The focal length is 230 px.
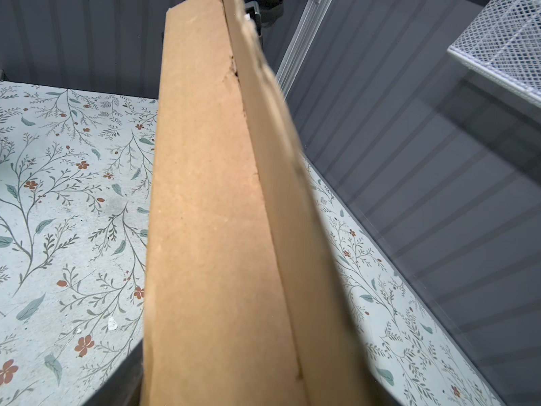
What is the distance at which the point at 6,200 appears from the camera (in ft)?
0.910

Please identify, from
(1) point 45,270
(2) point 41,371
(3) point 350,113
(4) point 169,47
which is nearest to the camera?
(4) point 169,47

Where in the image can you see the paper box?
(212,228)

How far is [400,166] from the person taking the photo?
0.579 metres

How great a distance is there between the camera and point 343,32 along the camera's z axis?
0.645 metres

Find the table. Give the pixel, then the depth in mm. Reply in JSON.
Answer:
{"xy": [36, 210], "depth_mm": 289}

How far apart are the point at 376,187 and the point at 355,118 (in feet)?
0.604

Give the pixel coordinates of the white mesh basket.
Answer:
(528, 46)

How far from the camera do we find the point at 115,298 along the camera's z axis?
274 millimetres

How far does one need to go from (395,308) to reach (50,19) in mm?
887

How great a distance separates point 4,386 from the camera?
19.0cm

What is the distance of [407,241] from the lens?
0.588m

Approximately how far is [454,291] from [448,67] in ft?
1.401

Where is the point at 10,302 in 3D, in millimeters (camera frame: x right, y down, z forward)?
(-290, 105, 223)

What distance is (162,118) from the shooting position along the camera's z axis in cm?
10.5

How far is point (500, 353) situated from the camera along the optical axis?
0.490 metres

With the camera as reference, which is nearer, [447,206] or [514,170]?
[514,170]

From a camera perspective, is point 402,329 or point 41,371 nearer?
point 41,371

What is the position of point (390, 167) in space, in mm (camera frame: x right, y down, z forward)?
(288, -81, 596)

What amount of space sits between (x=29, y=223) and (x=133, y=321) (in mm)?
194
